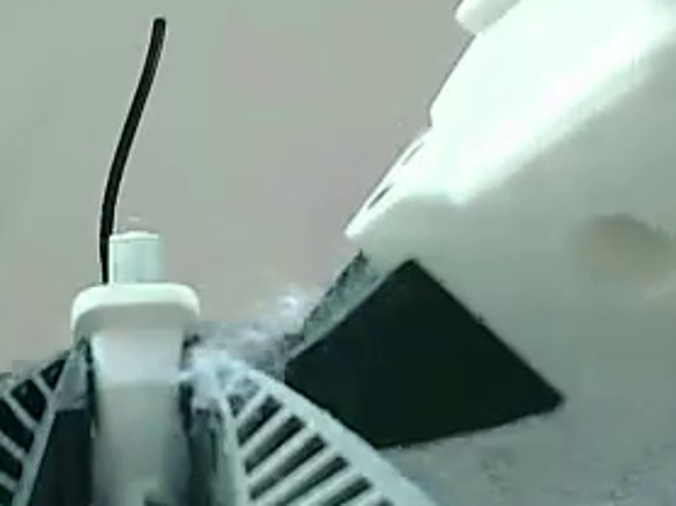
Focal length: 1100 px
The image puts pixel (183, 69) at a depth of 513 mm.
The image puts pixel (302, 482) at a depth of 102 mm.
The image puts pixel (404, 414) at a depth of 160 mm.
